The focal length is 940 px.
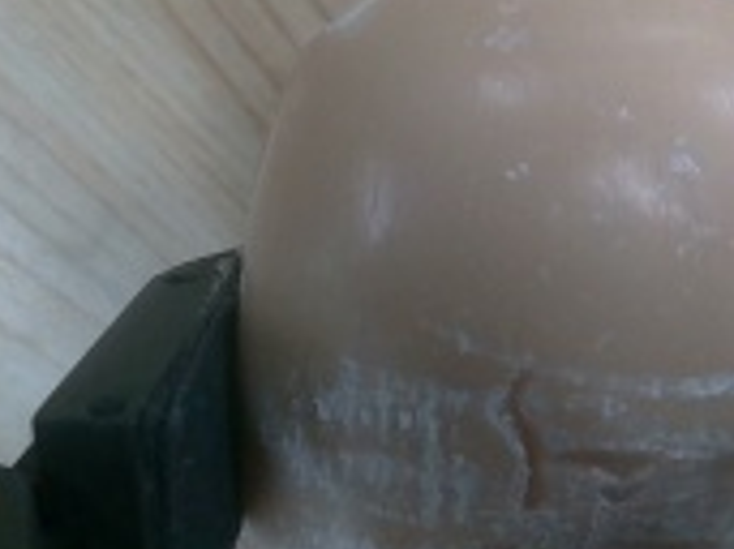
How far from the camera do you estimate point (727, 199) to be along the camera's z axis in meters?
0.065

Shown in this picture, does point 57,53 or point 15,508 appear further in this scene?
point 57,53

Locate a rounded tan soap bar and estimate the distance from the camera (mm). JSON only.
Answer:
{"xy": [555, 332], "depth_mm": 66}

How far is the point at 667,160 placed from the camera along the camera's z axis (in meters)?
0.065

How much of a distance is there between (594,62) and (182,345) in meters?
0.037

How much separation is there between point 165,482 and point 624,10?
47mm

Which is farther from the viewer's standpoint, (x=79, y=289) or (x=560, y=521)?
(x=79, y=289)

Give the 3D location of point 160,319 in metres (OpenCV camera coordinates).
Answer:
(-0.016, 0.004, 0.078)

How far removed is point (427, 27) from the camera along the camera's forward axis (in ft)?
0.226

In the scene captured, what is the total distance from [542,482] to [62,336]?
66 millimetres

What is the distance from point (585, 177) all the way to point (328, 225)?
0.019 m

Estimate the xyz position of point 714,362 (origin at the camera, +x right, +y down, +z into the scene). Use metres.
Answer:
(0.026, 0.007, 0.067)

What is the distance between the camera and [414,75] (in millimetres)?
68

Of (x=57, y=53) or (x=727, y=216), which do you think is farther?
(x=57, y=53)

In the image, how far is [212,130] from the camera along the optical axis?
0.105 meters

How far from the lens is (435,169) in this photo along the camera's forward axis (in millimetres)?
66

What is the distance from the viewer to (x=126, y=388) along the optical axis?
0.223 feet

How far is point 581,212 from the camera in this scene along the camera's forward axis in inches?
2.54
